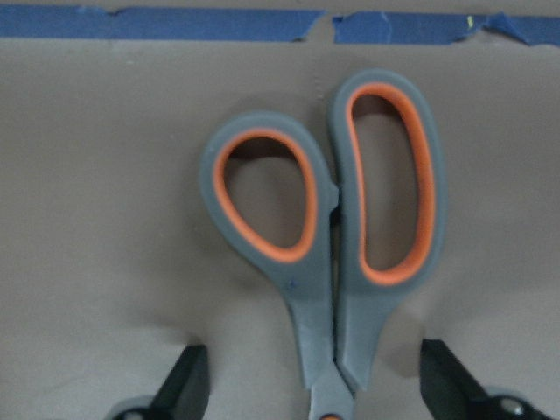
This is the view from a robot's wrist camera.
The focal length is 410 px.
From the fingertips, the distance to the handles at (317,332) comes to 3.1 cm.
